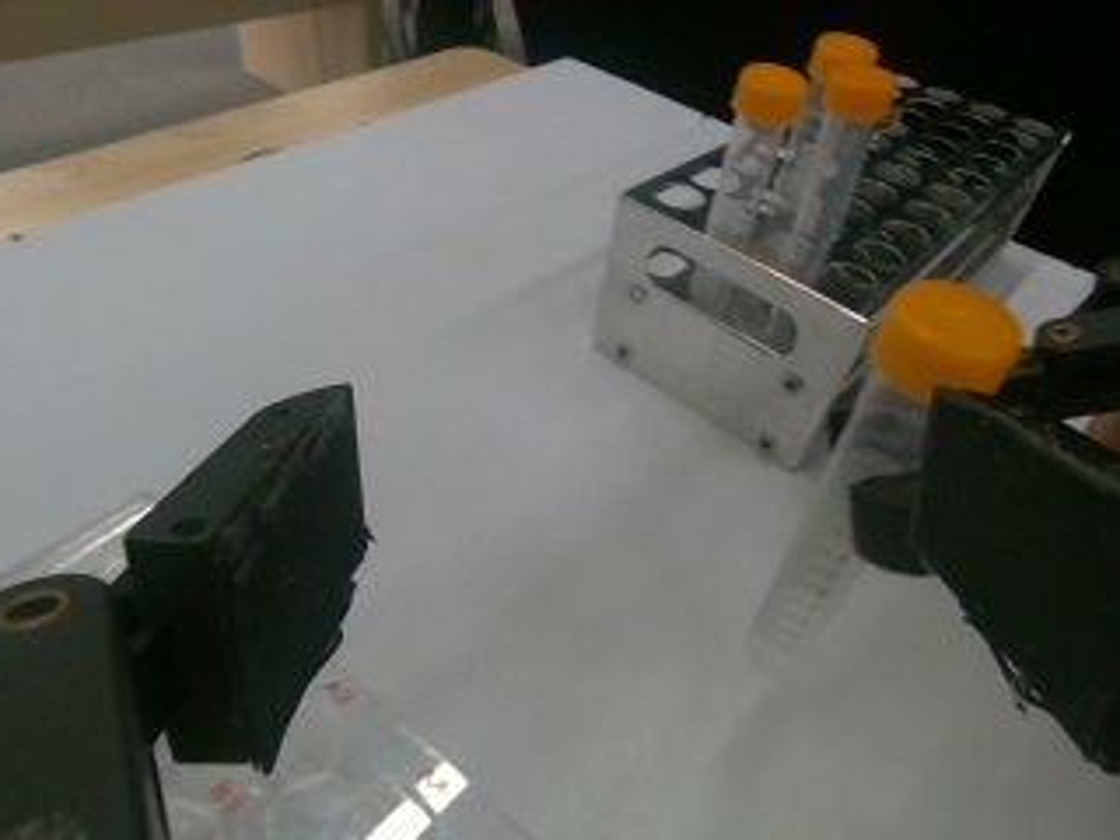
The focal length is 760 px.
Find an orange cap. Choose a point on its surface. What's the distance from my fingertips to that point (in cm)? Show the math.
Where the fingertips would meet: pixel (627, 433), depth ≈ 11.2 cm
Orange cap: pixel (950, 337), depth ≈ 12.0 cm
Ahead = object depth - fingertip depth = 12.0 - 11.2 = 0.8 cm
Right of the fingertips ≈ 5.2 cm
Down from the fingertips ≈ -1.5 cm
Distance = sqrt(ahead^2 + right^2 + down^2) = sqrt(0.8^2 + 5.2^2 + (-1.5)^2) = 5.5 cm
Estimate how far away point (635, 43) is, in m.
1.232
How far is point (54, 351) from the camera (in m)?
0.293
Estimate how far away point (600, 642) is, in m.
0.231
